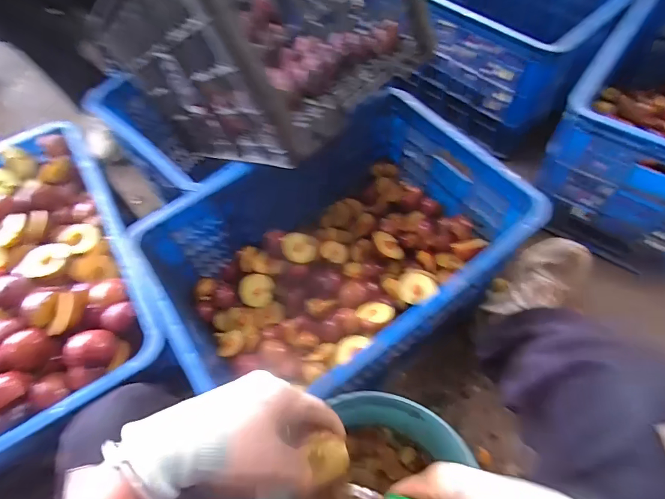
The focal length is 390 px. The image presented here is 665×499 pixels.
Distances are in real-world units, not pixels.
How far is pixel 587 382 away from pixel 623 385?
0.128 ft

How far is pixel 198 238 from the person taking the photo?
2.240 ft

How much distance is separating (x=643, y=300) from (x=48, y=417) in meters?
1.078

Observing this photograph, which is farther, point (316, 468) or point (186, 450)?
point (316, 468)

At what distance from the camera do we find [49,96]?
1509 millimetres

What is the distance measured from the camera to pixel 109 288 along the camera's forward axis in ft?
1.837

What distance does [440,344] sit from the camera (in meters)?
0.736

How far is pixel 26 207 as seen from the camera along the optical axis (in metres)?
0.700

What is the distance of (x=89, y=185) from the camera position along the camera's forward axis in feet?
2.112

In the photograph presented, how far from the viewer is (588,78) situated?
694 mm

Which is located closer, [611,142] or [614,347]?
[614,347]

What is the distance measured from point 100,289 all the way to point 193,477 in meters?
0.394

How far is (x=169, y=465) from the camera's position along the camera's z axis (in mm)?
239

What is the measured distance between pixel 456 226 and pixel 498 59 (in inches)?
16.91

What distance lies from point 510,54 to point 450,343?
62.7 cm

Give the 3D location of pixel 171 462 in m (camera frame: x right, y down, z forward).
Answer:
(-0.097, 0.129, 0.239)

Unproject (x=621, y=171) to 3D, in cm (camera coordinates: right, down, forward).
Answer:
(51.5, -14.0, 70.3)

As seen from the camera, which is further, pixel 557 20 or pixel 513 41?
pixel 557 20

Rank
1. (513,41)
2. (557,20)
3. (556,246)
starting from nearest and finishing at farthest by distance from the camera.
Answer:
(556,246) → (513,41) → (557,20)

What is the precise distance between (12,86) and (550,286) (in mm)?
1813

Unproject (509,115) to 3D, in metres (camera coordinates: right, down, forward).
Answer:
(0.411, -0.312, 0.917)

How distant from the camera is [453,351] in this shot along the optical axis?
2.417 ft

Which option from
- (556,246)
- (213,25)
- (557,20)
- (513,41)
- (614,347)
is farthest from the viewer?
(557,20)
